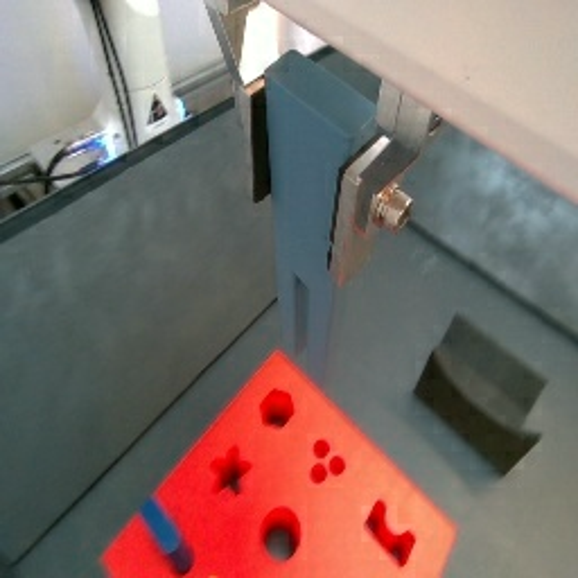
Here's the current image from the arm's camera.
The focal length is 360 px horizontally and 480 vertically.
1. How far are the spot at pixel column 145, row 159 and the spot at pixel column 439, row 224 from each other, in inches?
roughly 18.5 in
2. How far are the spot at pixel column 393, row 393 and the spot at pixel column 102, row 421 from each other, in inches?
roughly 13.8 in
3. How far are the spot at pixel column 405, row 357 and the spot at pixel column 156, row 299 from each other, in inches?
roughly 13.1 in
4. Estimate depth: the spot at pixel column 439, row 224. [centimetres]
It's 60.2 cm away.
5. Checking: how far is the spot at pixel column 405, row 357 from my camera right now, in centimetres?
It's 48.8 cm away.
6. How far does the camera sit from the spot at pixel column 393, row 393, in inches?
It's 18.0 in away.
